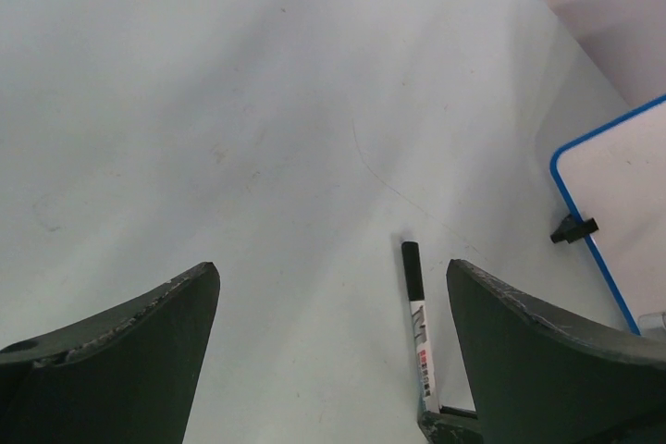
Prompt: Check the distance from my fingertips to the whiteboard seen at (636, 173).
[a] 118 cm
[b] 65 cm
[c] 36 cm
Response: [c]

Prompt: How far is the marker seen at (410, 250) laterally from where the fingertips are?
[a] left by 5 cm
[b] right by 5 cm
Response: [b]

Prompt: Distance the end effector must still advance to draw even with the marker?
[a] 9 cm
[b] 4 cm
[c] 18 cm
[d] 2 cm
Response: [a]

